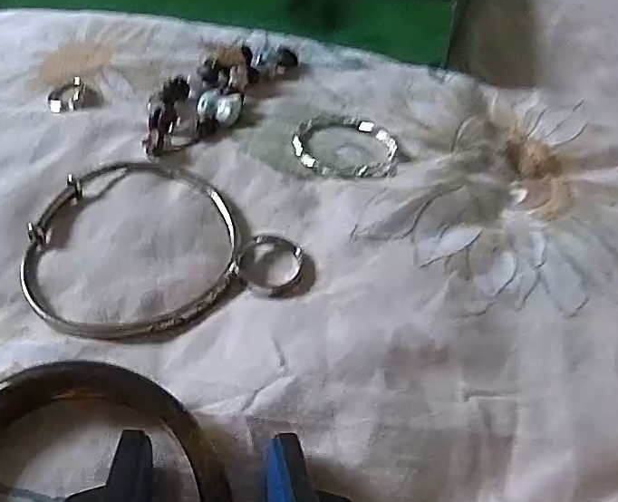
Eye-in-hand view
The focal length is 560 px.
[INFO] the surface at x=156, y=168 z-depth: 19.0 centimetres
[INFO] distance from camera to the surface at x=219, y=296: 15.6 centimetres
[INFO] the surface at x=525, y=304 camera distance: 15.7 centimetres
